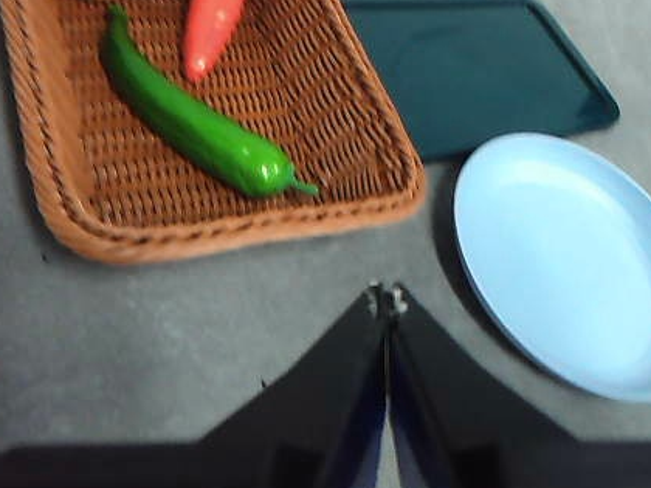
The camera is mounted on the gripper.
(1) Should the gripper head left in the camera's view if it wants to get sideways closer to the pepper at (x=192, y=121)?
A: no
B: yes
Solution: B
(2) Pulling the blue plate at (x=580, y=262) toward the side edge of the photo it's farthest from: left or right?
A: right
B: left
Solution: B
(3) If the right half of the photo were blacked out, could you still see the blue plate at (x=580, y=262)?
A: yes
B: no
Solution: B
